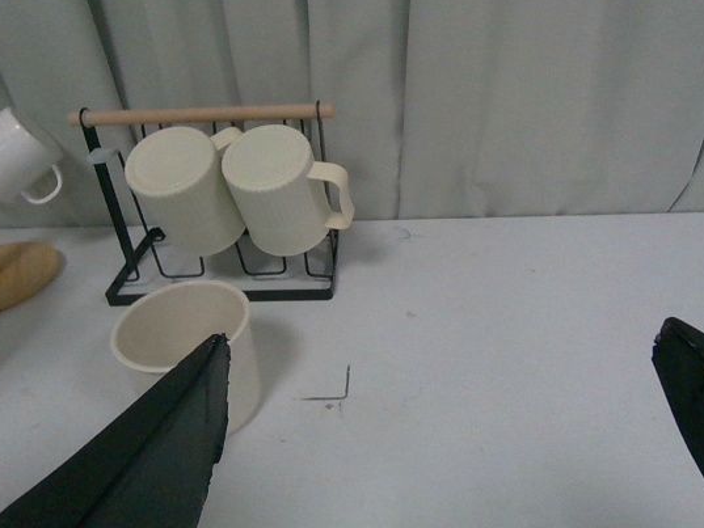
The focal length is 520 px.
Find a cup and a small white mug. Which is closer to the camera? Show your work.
Cup: at (277, 181), depth ≈ 41.9 cm
Small white mug: at (3, 160), depth ≈ 48.0 cm
Comparison: 41.9 < 48.0
Closer to the camera: cup
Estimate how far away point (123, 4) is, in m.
0.50
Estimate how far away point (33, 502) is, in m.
0.06
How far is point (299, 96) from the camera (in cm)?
53.2
